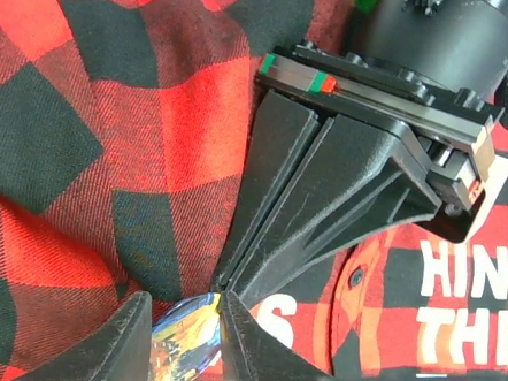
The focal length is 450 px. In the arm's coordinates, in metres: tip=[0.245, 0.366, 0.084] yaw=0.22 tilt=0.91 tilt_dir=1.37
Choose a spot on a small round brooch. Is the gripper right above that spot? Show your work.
Small round brooch: pixel (184, 341)
Where the gripper would land: (168, 296)
Error right in the image: about 0.003 m
Error up in the image: about -0.015 m
Image right, in the arm's axes = (cos(yaw), sin(yaw)) = (cos(0.22), sin(0.22)) = (0.976, 0.218)
Image up, in the arm's axes = (-sin(yaw), cos(yaw)) = (-0.218, 0.976)
Move = error right * image right + error up * image up = 0.003 * (0.976, 0.218) + (-0.015) * (-0.218, 0.976) = (0.006, -0.014) m
New position = tip + move = (0.245, 0.366) + (0.006, -0.014) = (0.251, 0.352) m
Distance to move = sqrt(0.006^2 + (-0.014)^2) = 0.015 m
Lined up (within 0.02 m)? 0.015 < 0.02, so yes
